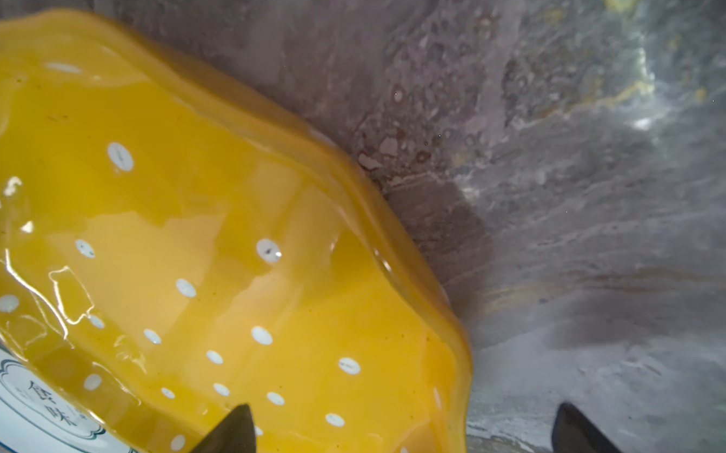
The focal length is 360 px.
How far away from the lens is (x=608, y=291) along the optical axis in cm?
9.0

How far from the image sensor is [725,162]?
67 millimetres

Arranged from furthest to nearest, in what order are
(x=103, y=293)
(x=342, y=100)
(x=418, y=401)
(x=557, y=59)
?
(x=103, y=293), (x=418, y=401), (x=342, y=100), (x=557, y=59)

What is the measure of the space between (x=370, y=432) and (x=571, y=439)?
0.083 m

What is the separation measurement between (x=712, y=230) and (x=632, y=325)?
1.24 inches

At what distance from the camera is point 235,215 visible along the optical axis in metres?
0.106

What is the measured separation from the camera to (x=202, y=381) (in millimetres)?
166

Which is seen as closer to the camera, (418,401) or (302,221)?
(302,221)

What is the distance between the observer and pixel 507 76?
0.240 ft

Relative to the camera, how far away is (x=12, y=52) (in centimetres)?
8.8

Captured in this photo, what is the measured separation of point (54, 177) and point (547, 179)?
0.479 feet

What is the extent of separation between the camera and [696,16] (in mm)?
58

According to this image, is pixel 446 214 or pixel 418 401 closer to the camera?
pixel 446 214

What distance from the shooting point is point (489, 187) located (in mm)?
87

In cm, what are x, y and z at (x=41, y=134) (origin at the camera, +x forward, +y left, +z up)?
(11.4, 9.2, 2.5)

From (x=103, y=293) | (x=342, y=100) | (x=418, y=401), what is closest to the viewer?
(x=342, y=100)

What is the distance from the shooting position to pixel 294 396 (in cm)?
14.8

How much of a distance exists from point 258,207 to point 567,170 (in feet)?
0.256

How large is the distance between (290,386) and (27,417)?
0.865ft

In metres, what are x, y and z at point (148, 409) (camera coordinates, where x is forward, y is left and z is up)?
(0.191, 0.104, -0.084)

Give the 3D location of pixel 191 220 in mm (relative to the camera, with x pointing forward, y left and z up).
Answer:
(114, 51, 2)

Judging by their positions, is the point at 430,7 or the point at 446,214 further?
the point at 446,214

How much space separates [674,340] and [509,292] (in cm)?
4.5
